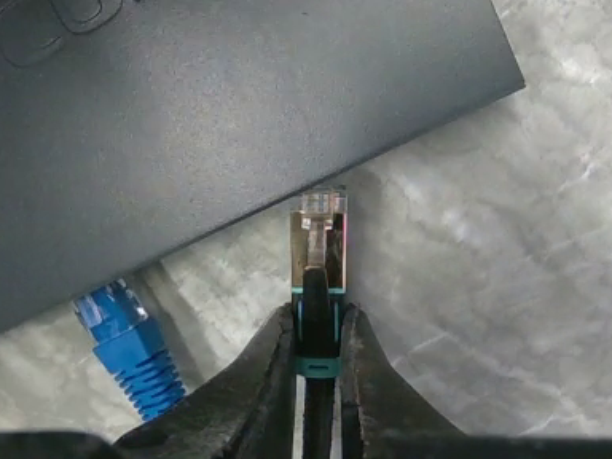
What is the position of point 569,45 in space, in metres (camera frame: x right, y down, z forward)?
(0.054, -0.038, 0.126)

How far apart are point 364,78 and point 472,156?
0.037 m

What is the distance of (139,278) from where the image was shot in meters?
0.159

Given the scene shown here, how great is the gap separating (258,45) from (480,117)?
0.165 ft

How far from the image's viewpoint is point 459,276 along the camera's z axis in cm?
14.3

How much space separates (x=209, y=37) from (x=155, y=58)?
0.011 metres

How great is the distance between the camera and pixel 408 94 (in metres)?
0.111

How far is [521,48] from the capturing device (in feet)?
0.421

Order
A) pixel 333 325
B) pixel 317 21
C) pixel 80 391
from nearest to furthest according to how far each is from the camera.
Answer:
pixel 317 21 → pixel 333 325 → pixel 80 391

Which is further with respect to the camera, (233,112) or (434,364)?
(434,364)

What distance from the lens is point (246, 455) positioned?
67 mm

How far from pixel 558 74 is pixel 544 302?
0.165 feet

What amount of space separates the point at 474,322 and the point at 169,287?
75mm

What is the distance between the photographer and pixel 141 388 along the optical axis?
0.146 meters

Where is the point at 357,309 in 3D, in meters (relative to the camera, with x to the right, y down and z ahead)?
(0.012, 0.018, 0.143)

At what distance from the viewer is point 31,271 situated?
13.6 cm

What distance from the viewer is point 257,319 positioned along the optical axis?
15.5 centimetres

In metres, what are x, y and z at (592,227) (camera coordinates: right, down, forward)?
(0.063, -0.001, 0.134)

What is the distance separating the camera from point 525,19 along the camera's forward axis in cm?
12.7

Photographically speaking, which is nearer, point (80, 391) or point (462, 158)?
point (462, 158)

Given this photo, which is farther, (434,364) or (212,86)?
(434,364)

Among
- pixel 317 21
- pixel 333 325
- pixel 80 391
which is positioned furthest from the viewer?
pixel 80 391

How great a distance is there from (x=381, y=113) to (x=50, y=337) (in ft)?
0.359
